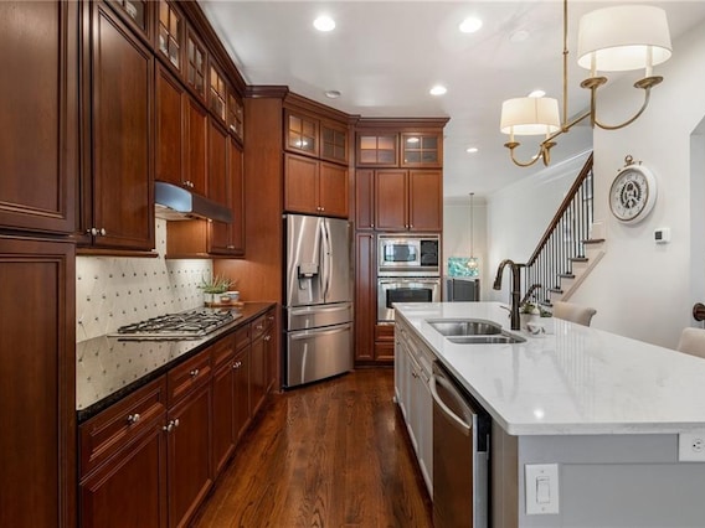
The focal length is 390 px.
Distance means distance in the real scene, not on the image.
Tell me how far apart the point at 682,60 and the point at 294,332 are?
3952 millimetres

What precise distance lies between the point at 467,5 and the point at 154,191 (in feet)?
7.53

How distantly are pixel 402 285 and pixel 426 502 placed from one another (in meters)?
2.88

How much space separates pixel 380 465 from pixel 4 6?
2629 millimetres

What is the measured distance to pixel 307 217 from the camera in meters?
4.02

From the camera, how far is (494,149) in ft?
19.8

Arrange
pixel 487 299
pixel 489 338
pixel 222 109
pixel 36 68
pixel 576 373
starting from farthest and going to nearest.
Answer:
1. pixel 487 299
2. pixel 222 109
3. pixel 489 338
4. pixel 576 373
5. pixel 36 68

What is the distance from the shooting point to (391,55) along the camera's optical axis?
3240 mm

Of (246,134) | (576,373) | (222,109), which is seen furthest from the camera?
(246,134)

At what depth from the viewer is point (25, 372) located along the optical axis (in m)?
0.92

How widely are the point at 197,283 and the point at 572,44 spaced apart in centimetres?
365

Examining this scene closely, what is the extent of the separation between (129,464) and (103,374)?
32 centimetres

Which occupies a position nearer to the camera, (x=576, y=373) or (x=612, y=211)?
(x=576, y=373)

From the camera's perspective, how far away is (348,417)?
3264 millimetres

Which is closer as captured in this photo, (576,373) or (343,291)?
(576,373)

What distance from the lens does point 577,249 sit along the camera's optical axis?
4.90 meters

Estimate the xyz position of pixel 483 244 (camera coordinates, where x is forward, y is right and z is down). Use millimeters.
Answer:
(10259, 3426, -504)

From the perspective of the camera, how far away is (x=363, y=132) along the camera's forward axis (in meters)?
4.83

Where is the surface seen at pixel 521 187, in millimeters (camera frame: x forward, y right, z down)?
(8352, 3610, -1627)

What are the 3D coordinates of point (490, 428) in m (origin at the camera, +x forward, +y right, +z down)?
(1.20, 0.42, 0.50)

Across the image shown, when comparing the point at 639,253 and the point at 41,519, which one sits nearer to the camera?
the point at 41,519

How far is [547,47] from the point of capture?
3.12 m

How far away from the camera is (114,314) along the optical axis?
7.33 feet
